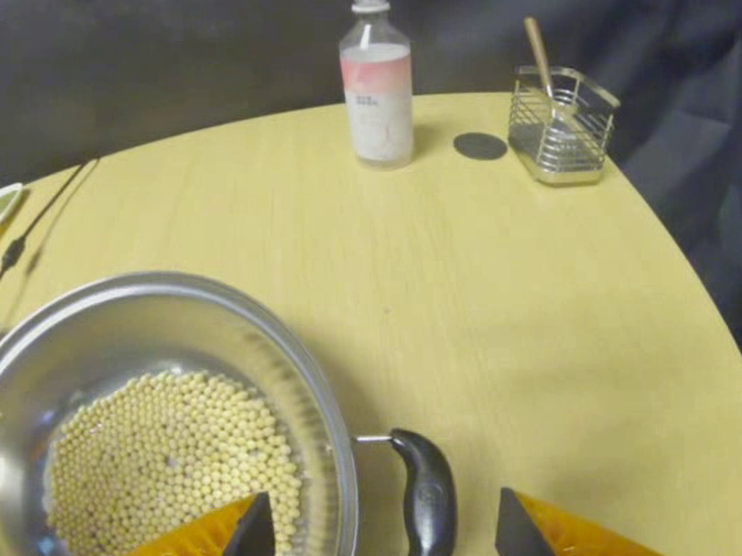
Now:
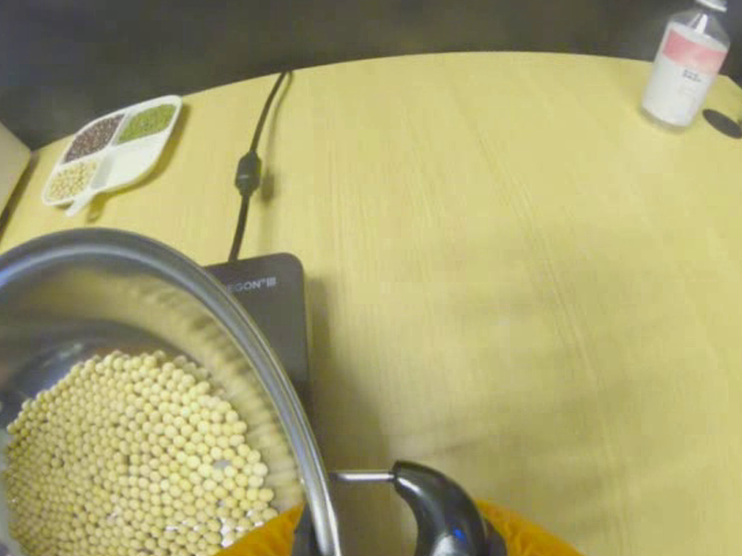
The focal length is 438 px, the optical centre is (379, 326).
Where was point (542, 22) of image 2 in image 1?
[286, 81]
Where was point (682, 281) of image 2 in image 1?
[280, 319]
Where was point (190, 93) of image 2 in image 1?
[32, 180]
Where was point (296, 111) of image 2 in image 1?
[80, 196]
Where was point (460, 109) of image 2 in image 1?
[177, 182]
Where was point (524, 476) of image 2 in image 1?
[81, 474]
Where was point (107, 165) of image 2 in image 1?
out of view
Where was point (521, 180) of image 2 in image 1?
[179, 241]
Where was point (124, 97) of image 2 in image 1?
out of view
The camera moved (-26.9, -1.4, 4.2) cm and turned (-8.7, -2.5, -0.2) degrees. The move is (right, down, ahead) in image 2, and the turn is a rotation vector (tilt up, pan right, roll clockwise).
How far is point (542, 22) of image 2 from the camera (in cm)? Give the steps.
Same point in image 1: (286, 81)
Lens distortion: too large to triangulate
Depth by eye ≈ 34.7 cm
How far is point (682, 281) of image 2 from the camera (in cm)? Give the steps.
Same point in image 1: (280, 319)
Lens distortion: too large to triangulate
Depth by eye ≈ 25.5 cm
